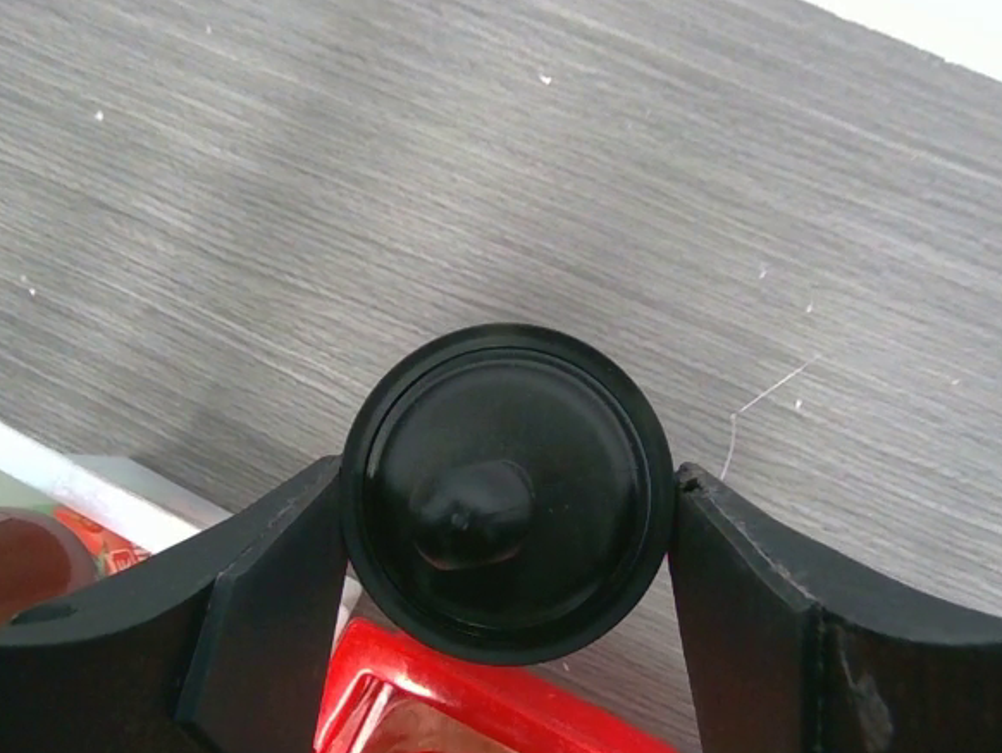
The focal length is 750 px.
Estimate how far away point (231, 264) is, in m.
0.278
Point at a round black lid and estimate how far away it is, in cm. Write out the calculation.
Location: (505, 460)
Edge pixels: (507, 326), (507, 664)
Span in the image = 664 - 326 = 338 px
Physical span ≈ 5.9 cm
Depth = focal length * physical span / span in the image = 750 * 5.9 / 338 = 13.1 cm
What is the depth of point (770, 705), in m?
0.087
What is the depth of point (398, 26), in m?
0.287
